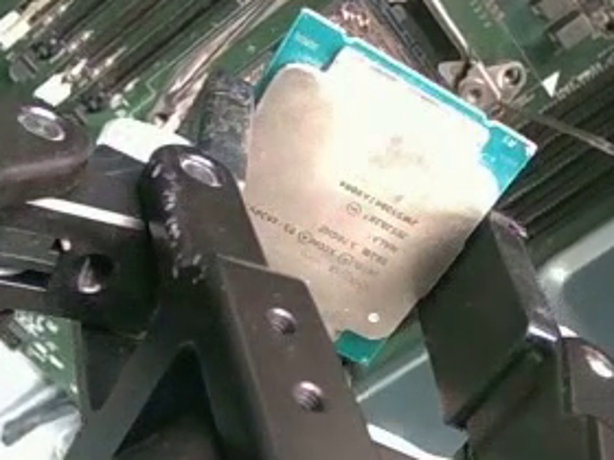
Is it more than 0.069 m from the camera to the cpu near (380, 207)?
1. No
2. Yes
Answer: 2
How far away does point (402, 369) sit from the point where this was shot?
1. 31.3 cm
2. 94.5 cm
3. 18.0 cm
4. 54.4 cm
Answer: 1
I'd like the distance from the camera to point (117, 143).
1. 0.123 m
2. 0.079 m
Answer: 1
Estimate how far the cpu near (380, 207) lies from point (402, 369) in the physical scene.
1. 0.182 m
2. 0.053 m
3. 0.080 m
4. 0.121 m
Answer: 1
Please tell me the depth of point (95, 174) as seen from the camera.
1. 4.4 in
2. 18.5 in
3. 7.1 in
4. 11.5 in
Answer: 1
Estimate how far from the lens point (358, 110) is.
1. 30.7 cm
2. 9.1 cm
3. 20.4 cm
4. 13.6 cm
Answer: 4
